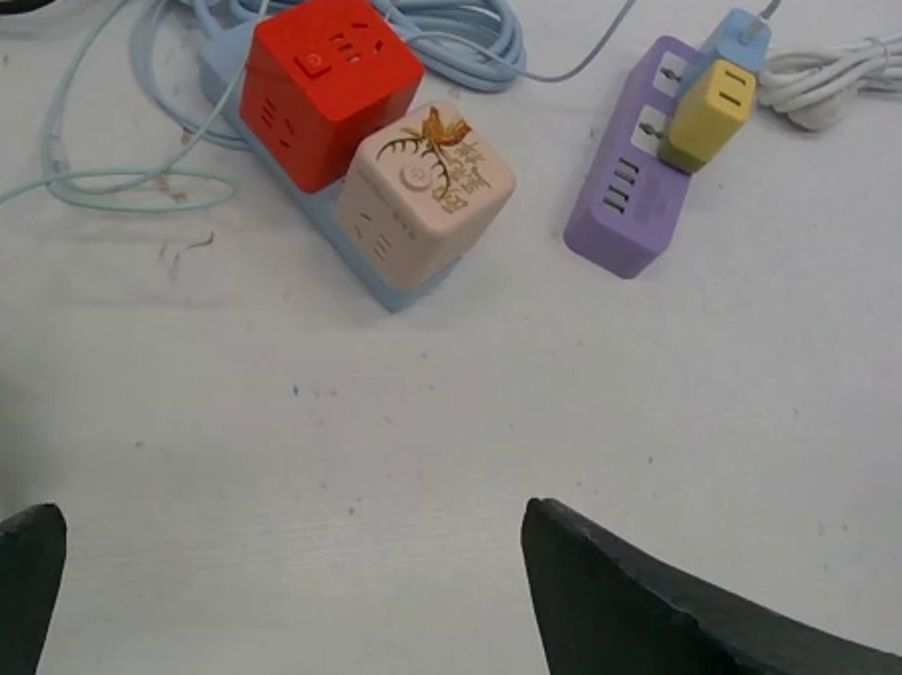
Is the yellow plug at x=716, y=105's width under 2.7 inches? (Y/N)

Y.

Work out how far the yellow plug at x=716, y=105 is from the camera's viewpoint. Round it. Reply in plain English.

About 16 inches from the camera.

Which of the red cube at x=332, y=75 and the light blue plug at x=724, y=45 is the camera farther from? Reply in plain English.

The light blue plug sits farther back.

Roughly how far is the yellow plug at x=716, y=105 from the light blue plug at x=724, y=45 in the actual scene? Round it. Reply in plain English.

Close to 2 inches.

